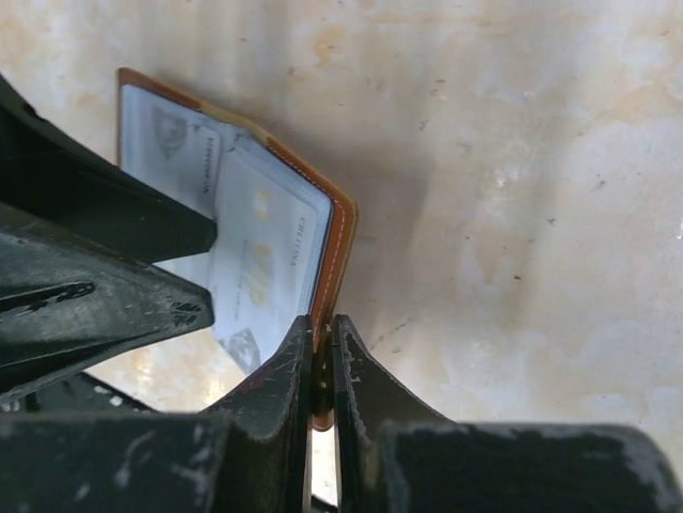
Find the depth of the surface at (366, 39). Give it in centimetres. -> 16.9 cm.
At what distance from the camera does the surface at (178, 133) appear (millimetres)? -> 195 mm.
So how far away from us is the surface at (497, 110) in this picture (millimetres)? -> 153 mm.
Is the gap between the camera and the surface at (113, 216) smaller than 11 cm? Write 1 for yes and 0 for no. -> 0
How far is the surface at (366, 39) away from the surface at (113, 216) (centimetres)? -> 11.6 cm.
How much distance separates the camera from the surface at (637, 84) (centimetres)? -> 13.3 cm.
